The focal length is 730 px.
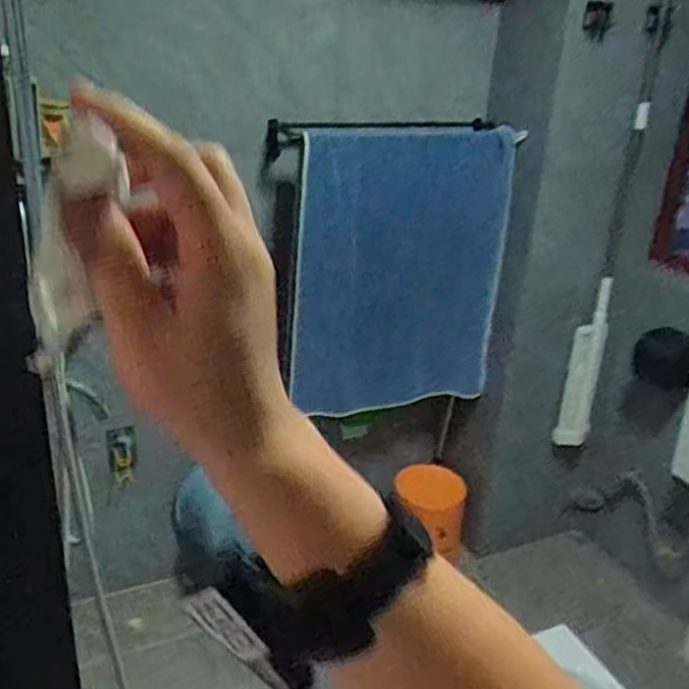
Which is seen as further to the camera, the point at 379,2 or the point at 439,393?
the point at 439,393

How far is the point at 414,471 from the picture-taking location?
2089 millimetres

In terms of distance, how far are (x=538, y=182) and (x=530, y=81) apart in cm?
23.4

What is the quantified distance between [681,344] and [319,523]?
178.3 cm

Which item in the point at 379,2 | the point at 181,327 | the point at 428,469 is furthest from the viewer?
the point at 428,469

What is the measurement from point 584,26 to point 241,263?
1565 millimetres

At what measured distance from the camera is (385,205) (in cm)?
177.2

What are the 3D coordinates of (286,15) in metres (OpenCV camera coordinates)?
(-0.124, -0.698, 1.546)

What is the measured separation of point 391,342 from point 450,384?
0.23 meters

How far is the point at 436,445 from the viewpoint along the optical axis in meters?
2.18

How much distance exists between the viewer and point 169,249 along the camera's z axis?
26.9 cm

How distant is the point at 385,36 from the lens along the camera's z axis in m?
1.68

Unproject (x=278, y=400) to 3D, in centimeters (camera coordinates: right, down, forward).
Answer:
(-2.6, 2.2, 28.8)

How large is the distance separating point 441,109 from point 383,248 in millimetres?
419

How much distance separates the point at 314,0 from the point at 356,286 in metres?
0.66

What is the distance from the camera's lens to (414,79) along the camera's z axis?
1829mm

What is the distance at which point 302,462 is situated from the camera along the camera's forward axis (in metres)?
0.29

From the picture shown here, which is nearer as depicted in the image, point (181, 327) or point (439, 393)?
point (181, 327)

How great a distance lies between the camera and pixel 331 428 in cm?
195.5

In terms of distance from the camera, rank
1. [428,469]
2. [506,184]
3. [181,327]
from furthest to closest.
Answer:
[428,469]
[506,184]
[181,327]

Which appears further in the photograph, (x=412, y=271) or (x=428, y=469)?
(x=428, y=469)

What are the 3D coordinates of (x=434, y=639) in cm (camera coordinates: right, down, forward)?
(3.5, 11.4, 28.1)

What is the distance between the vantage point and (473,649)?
0.936 feet
